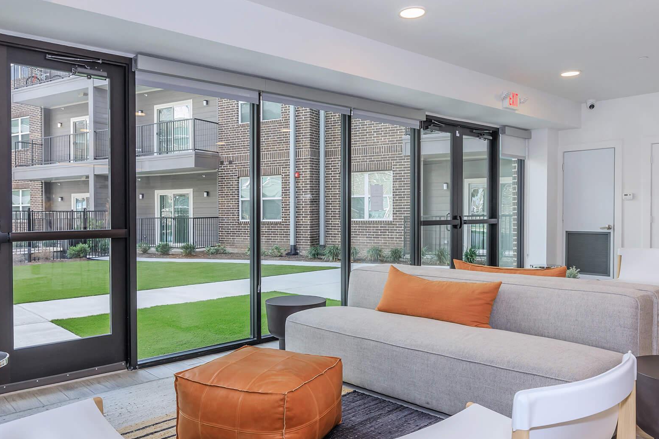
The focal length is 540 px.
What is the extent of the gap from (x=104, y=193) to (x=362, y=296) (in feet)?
6.40

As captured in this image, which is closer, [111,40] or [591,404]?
[591,404]

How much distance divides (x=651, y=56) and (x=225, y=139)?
3954mm

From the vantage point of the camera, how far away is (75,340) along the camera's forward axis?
371 cm

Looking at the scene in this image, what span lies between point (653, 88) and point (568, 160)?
136 cm

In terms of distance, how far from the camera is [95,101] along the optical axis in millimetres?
3873

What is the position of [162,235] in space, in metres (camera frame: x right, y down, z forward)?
(-1.26, 0.13, 4.17)

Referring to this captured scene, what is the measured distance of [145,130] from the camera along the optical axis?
13.2 feet

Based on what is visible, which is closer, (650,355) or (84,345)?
(650,355)

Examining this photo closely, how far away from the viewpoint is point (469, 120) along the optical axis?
6534 mm

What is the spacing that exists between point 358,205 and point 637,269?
256 centimetres

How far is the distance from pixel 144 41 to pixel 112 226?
1.27 m

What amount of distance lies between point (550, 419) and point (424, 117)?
5106mm

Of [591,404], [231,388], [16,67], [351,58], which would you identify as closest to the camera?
[591,404]

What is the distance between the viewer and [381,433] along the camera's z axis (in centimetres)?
262

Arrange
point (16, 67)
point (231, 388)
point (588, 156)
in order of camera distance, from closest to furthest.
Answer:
point (231, 388) → point (16, 67) → point (588, 156)

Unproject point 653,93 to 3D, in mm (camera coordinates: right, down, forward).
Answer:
(3935, -1515, 6508)

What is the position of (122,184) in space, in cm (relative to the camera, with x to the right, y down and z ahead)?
(-146, -24, 394)

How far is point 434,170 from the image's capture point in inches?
245

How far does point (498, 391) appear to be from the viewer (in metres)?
2.42

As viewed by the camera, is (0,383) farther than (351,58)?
No

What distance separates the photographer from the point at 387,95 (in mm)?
5153

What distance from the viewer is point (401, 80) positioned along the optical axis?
480cm
